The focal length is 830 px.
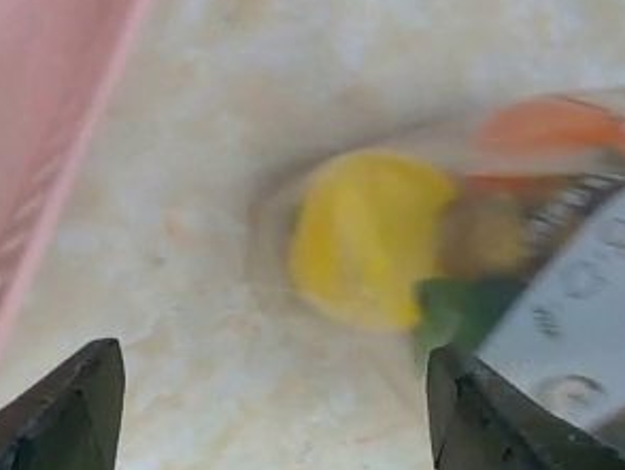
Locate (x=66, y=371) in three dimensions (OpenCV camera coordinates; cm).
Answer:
(-3.8, 2.1, 12.7)

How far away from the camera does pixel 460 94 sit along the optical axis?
0.456 metres

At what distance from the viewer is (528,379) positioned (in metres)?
0.248

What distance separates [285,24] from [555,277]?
0.700ft

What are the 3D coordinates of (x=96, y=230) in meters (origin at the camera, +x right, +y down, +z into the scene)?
(-0.095, -0.002, 0.360)

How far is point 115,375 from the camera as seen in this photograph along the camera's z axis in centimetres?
14.5

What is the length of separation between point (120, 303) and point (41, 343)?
0.038 meters

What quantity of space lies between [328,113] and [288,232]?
0.065 m

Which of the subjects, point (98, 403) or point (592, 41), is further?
point (592, 41)

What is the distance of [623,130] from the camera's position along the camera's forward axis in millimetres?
307

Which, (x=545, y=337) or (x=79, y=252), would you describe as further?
(x=79, y=252)

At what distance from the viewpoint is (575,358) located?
0.240m

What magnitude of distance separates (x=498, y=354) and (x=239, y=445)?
161mm

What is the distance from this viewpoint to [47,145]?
348 mm

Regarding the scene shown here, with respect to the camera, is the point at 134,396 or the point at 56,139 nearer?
the point at 56,139

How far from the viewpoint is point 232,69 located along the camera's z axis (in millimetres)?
398

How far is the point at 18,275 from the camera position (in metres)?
0.265
